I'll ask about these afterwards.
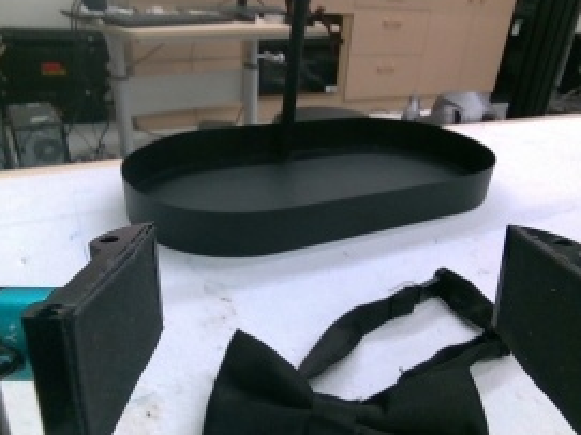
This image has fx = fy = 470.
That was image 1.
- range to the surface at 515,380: 200 millimetres.
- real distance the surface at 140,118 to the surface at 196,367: 2587 millimetres.
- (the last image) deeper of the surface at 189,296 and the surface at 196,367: The surface at 189,296.
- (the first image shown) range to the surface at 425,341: 219 millimetres.
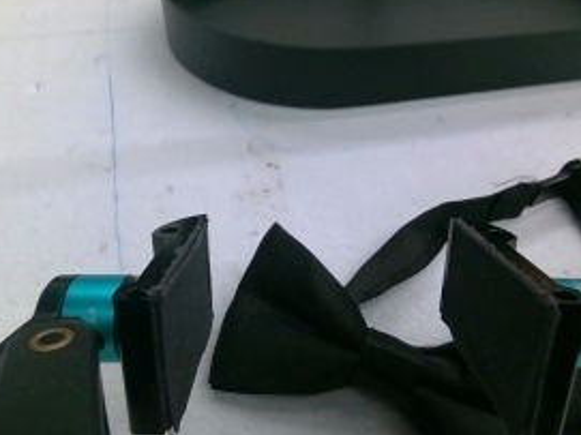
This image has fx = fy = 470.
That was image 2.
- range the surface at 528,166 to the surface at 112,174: 170 millimetres.
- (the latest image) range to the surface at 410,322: 143 millimetres.
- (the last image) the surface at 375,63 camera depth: 203 millimetres.
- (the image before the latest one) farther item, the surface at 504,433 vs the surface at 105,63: The surface at 105,63.
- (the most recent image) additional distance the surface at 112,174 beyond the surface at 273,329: 54 millimetres.
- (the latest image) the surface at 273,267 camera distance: 126 millimetres.
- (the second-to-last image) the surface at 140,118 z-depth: 2582 millimetres.
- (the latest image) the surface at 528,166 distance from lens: 198 millimetres.
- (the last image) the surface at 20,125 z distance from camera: 196 millimetres.
